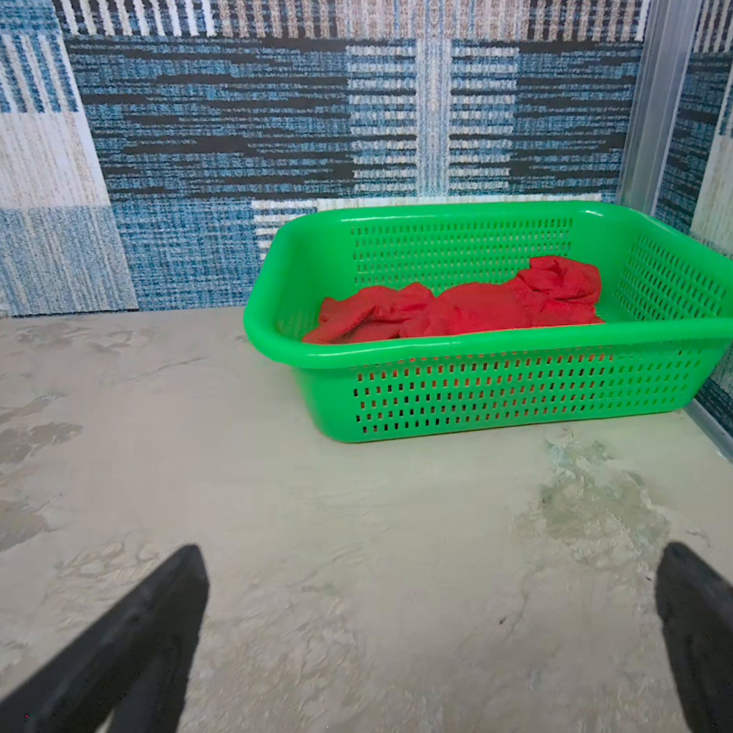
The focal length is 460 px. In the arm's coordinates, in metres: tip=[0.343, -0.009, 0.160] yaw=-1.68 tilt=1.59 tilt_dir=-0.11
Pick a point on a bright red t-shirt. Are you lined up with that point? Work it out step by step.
Bright red t-shirt: at (464, 311)
Going straight down, the gripper lands: below the image
Gap right in the image ≈ 0.035 m
Gap up in the image ≈ 0.307 m
Image right, in the arm's axes = (cos(yaw), sin(yaw)) = (cos(-1.68), sin(-1.68)) = (-0.109, -0.994)
Image up, in the arm's axes = (-sin(yaw), cos(yaw)) = (0.994, -0.109)
Move = gap right * image right + gap up * image up = 0.035 * (-0.109, -0.994) + 0.307 * (0.994, -0.109) = (0.301, -0.068) m
Goal = tip + move = (0.343, -0.009) + (0.301, -0.068) = (0.644, -0.077) m
Distance to move = sqrt(0.301^2 + (-0.068)^2) = 0.309 m
Lined up (within 0.02 m)? 0.309 >= 0.02, so no
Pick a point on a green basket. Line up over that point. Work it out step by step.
Green basket: at (492, 350)
Going straight down, the gripper lands: below the image
Gap right in the image ≈ 0.039 m
Gap up in the image ≈ 0.175 m
Image right, in the arm's axes = (cos(yaw), sin(yaw)) = (cos(-1.68), sin(-1.68)) = (-0.109, -0.994)
Image up, in the arm's axes = (-sin(yaw), cos(yaw)) = (0.994, -0.109)
Move = gap right * image right + gap up * image up = 0.039 * (-0.109, -0.994) + 0.175 * (0.994, -0.109) = (0.170, -0.058) m
Goal = tip + move = (0.343, -0.009) + (0.170, -0.058) = (0.513, -0.067) m
Distance to move = sqrt(0.170^2 + (-0.058)^2) = 0.180 m
Lined up already (within 0.02 m)? 0.180 >= 0.02, so no
